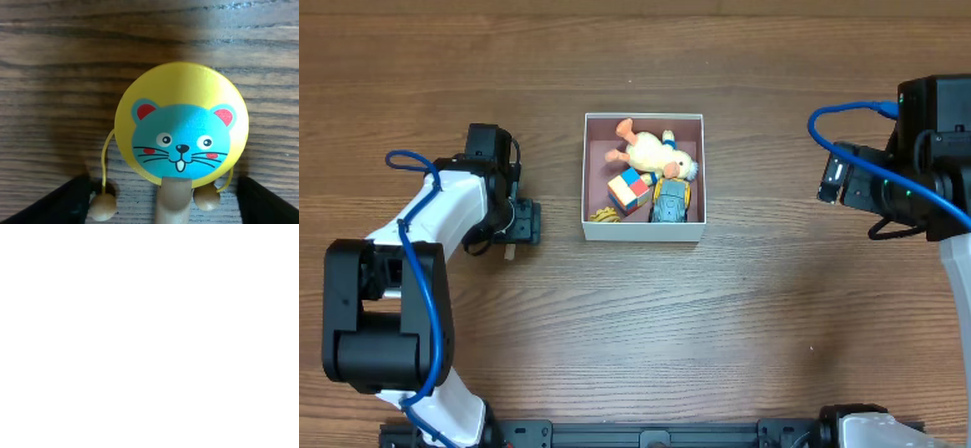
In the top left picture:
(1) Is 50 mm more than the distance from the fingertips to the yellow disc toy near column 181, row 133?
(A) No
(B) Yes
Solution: (B)
